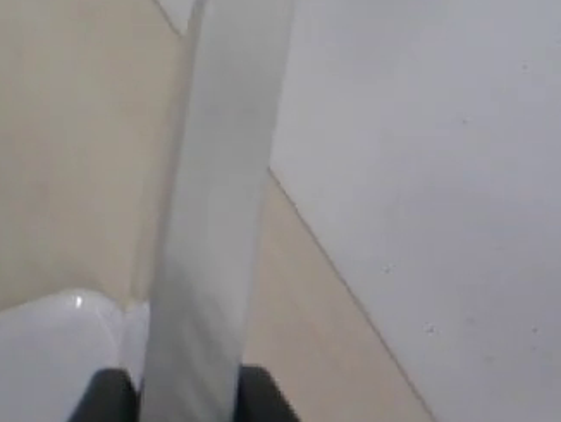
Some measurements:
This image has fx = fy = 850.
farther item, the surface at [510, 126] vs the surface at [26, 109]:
the surface at [26, 109]
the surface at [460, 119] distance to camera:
22.3 inches
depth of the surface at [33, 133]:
24.5 inches
